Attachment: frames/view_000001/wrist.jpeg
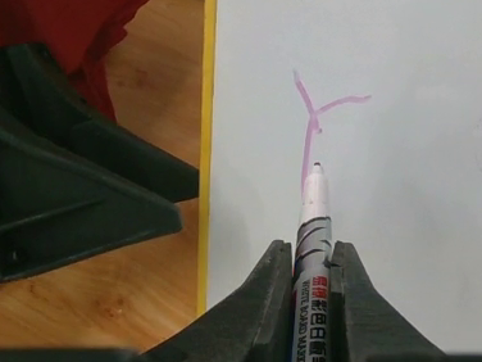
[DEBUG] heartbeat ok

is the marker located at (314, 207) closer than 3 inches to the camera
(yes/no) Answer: No
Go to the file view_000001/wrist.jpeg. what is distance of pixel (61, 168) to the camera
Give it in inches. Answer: 9.6
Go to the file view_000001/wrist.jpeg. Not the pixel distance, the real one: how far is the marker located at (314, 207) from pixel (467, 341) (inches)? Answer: 5.5
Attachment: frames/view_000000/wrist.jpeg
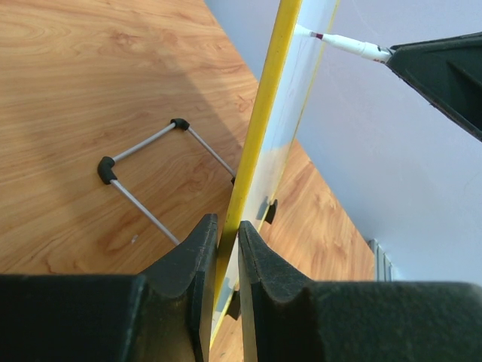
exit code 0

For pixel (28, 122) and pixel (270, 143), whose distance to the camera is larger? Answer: pixel (28, 122)
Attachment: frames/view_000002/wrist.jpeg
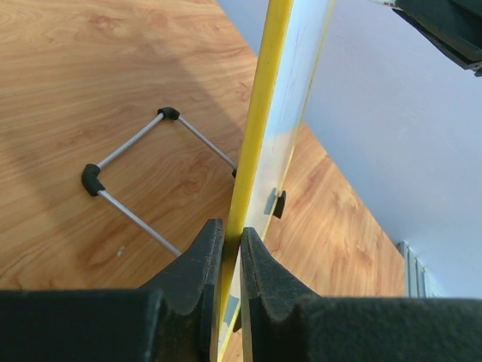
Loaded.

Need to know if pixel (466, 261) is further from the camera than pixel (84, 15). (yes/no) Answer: Yes
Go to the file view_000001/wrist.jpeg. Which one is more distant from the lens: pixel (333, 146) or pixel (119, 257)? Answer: pixel (119, 257)
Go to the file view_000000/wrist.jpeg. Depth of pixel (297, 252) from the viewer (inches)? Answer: 18.2
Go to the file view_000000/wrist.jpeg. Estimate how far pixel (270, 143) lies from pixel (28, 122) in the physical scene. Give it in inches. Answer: 7.6
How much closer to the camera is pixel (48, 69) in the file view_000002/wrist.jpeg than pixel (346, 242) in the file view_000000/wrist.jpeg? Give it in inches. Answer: 13.6
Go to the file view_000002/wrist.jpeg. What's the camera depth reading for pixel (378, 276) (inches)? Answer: 22.9
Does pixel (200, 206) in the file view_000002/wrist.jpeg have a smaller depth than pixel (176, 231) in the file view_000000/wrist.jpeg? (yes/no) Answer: No
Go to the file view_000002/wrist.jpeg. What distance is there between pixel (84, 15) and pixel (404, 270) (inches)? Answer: 26.0
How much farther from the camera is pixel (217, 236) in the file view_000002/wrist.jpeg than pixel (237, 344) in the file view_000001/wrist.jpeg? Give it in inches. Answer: 1.7
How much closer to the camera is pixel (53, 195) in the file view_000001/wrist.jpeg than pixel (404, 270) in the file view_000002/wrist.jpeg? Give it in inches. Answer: 17.6
